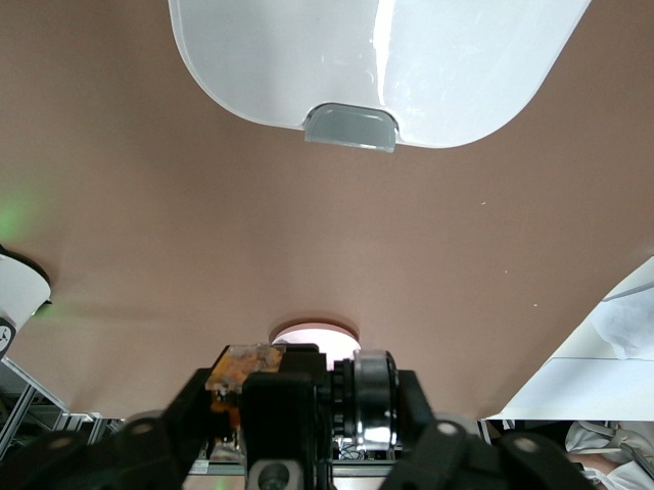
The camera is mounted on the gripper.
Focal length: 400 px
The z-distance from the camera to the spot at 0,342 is 589 mm.
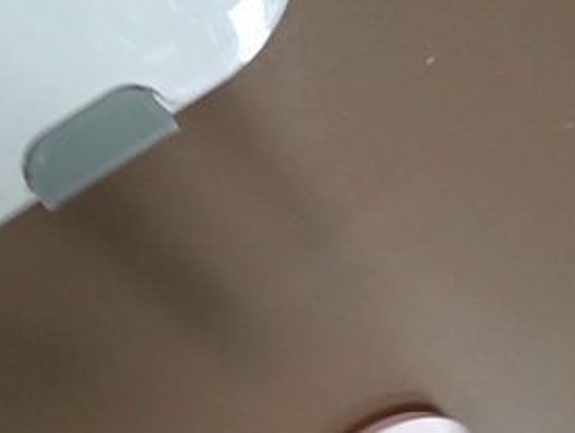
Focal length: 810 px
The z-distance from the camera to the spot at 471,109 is 617 mm.
